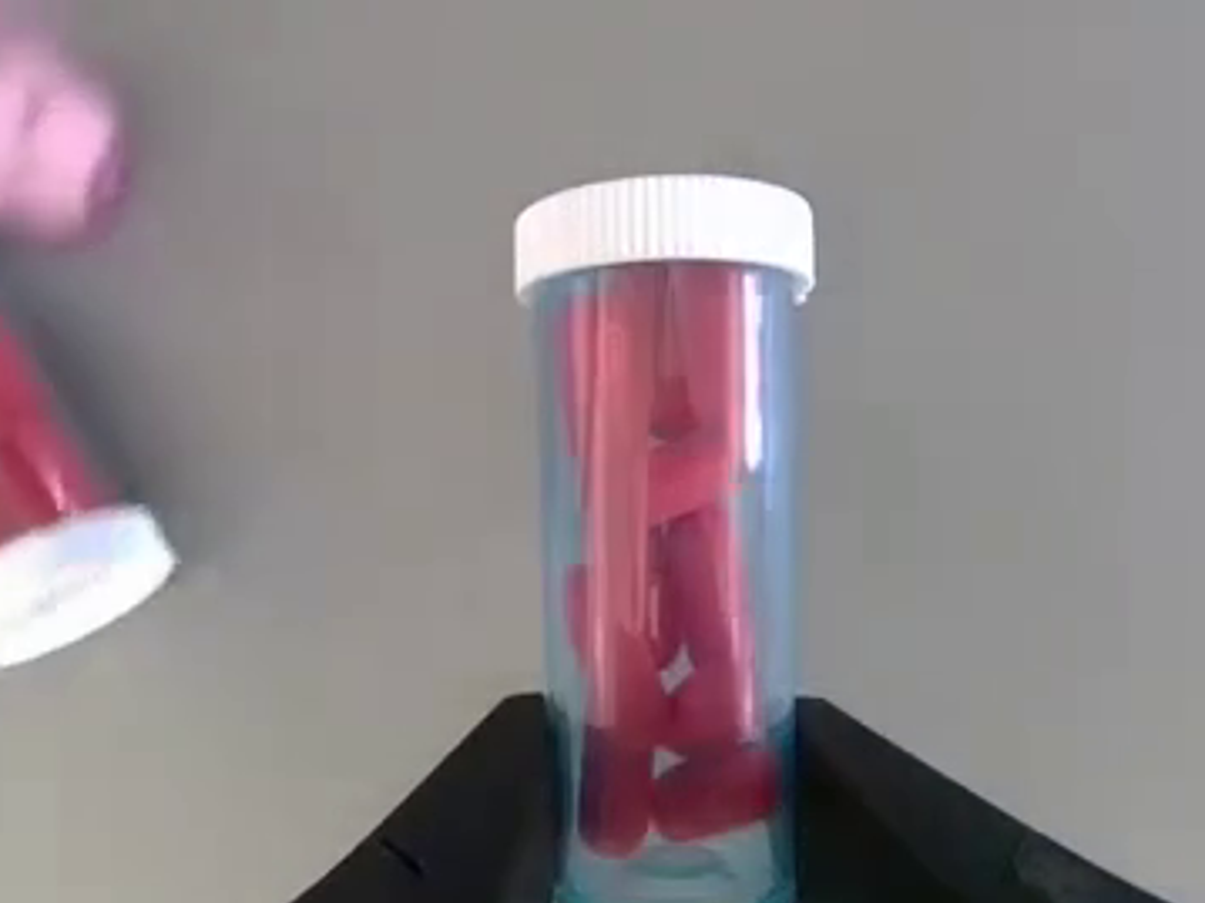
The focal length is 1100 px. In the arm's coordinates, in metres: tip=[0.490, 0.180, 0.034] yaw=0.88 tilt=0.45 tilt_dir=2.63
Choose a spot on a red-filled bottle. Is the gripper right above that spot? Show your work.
Red-filled bottle: pixel (662, 548)
Going straight down, the gripper lands at: (695, 757)
Error right in the image ≈ -0.002 m
Error up in the image ≈ 0.019 m
Image right, in the arm's axes = (cos(yaw), sin(yaw)) = (cos(0.88), sin(0.88)) = (0.637, 0.771)
Image up, in the arm's axes = (-sin(yaw), cos(yaw)) = (-0.771, 0.637)
Move = error right · image right + error up · image up = -0.002 · (0.637, 0.771) + 0.019 · (-0.771, 0.637) = (-0.016, 0.011) m
New position = tip + move = (0.490, 0.180) + (-0.016, 0.011) = (0.474, 0.191) m
Length of the move = √((-0.016)² + 0.011²) = 0.019 m
Lined up (within 0.02 m)? 0.019 < 0.02, so yes
